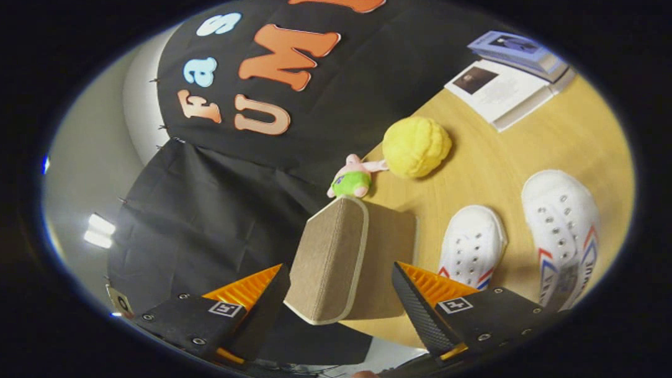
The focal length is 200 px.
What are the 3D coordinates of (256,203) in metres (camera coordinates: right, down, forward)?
(-0.468, 0.097, 1.131)

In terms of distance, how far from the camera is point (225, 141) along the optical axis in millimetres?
1032

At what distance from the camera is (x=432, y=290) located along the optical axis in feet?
0.303

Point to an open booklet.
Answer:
[499, 89]

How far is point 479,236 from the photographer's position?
186 mm

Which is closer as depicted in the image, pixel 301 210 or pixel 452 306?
pixel 452 306

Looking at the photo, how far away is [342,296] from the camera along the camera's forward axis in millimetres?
237

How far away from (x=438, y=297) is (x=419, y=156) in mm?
311

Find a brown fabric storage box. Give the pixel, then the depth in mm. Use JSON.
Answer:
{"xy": [334, 256], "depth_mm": 260}

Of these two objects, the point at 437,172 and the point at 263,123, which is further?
the point at 263,123

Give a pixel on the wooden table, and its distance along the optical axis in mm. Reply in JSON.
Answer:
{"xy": [496, 170], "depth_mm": 234}

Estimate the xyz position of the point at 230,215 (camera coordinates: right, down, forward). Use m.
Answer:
(-0.600, 0.168, 1.037)

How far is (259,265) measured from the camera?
0.982 m

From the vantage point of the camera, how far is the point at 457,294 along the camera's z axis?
8.2 centimetres

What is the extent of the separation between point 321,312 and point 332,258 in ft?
0.285

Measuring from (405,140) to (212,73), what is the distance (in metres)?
0.875

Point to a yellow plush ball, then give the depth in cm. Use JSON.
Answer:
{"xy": [416, 146], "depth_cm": 34.3}

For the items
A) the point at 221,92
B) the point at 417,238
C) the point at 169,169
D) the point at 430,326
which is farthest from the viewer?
the point at 169,169

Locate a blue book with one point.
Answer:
(517, 49)

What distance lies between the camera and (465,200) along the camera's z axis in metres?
0.272

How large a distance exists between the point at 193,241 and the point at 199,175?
45.8 cm

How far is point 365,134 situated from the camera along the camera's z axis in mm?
866
